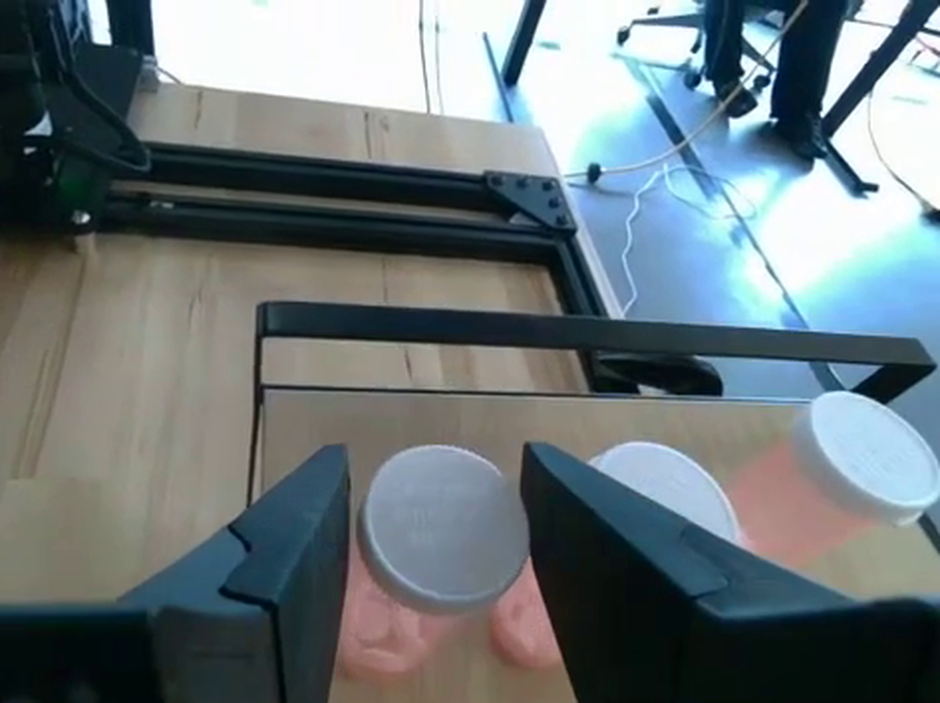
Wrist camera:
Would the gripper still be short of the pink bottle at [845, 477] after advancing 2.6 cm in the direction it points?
no
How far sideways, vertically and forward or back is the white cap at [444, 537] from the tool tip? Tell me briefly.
You'd move 0.2 cm to the left, 0.3 cm down and 1.6 cm back.
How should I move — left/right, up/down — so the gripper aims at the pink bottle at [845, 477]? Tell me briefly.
Go 7.8 cm to the right and 0.9 cm down.
